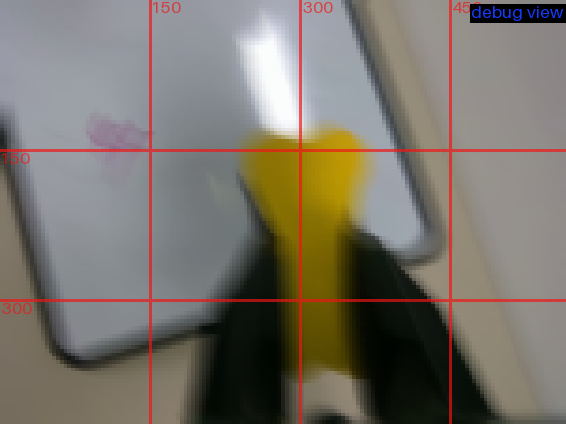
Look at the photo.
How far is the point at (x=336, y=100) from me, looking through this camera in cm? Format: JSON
{"estimate_cm": 19.6}

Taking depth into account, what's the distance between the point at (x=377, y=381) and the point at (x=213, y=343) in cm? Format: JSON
{"estimate_cm": 3.3}

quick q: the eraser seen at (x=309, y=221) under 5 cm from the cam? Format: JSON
{"estimate": false}

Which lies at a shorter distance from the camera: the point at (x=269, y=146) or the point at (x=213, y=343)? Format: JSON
{"estimate": "point at (x=213, y=343)"}

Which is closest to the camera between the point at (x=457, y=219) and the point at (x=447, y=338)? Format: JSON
{"estimate": "point at (x=447, y=338)"}

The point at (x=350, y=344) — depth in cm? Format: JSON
{"estimate_cm": 8.6}

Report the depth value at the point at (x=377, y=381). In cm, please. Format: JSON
{"estimate_cm": 6.7}

